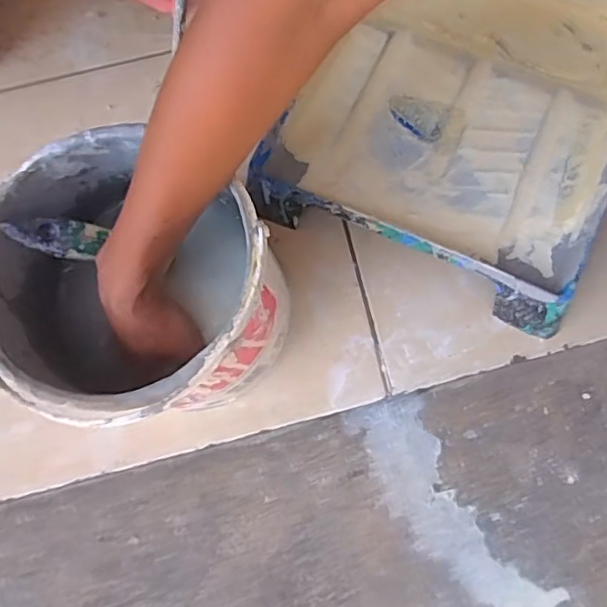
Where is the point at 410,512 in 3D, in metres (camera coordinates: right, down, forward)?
(0.103, 0.195, 0.564)

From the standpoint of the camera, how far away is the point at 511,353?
516mm

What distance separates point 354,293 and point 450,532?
240 mm

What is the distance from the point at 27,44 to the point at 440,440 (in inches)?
23.32

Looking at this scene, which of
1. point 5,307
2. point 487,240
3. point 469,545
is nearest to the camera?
point 5,307

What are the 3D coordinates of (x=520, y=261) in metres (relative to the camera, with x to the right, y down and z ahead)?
(0.187, -0.036, 0.490)

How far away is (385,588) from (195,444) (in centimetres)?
22.1

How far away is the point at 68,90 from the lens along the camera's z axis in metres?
0.62

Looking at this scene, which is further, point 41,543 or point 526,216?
point 41,543

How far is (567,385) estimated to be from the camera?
56.8cm

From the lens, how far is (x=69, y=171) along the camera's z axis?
42.1 cm

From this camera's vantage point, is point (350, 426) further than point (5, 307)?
Yes

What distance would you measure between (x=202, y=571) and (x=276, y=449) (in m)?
0.12

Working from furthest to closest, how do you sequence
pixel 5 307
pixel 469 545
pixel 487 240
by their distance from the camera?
pixel 469 545, pixel 487 240, pixel 5 307

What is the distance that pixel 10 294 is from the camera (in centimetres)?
42.0

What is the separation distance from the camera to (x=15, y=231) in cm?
39.8

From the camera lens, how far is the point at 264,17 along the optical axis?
27.1 centimetres

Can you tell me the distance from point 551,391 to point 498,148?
245 millimetres

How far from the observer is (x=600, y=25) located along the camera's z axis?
56.1 centimetres

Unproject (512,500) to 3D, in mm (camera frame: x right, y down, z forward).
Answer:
(199, 186, 557)

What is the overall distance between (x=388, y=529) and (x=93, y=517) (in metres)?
0.28

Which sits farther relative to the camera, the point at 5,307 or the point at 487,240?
the point at 487,240

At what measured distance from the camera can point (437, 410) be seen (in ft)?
1.90
